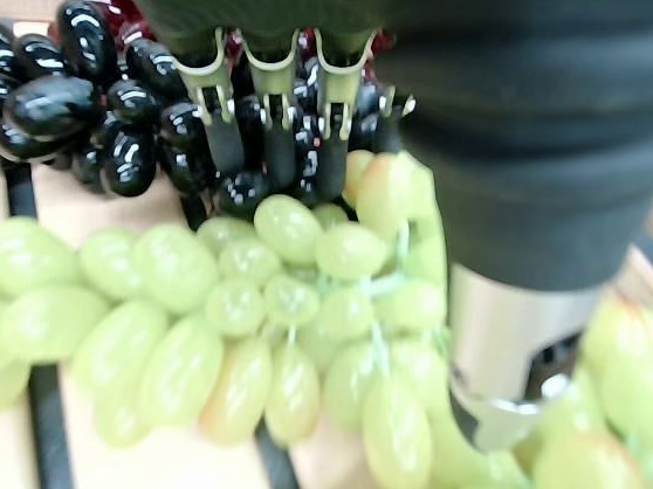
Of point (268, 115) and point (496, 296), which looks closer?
point (496, 296)

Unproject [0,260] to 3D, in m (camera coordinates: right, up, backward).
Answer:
(-0.102, -0.005, -0.113)

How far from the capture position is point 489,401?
0.07m

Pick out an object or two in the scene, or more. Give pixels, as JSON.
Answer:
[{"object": "black grapes", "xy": [48, 102]}]

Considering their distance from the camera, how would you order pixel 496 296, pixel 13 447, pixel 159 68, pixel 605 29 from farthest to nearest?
pixel 159 68
pixel 13 447
pixel 496 296
pixel 605 29

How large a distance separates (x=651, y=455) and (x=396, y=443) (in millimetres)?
70

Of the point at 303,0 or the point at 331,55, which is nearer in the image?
the point at 303,0

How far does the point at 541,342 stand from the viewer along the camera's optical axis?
0.06 meters

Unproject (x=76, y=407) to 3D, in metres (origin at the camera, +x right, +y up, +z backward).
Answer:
(-0.076, -0.049, -0.108)

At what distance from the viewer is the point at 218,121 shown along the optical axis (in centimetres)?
12.0

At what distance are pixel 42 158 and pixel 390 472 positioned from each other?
0.533 feet

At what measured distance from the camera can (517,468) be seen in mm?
97

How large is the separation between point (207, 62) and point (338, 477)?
12.8 cm

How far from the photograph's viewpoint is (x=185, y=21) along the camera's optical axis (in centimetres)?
7.6

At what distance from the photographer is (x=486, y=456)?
9.7cm

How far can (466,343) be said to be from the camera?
0.233 ft

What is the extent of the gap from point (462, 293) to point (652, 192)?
0.096ft

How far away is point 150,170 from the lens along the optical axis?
14.2cm
